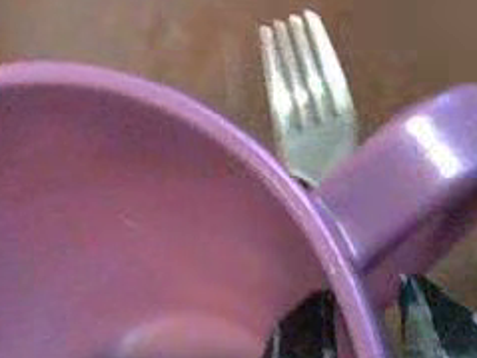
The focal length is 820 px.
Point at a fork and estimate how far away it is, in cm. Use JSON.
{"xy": [306, 101], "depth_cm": 26.9}
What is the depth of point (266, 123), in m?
0.274
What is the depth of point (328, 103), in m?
0.264
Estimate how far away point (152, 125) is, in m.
0.102
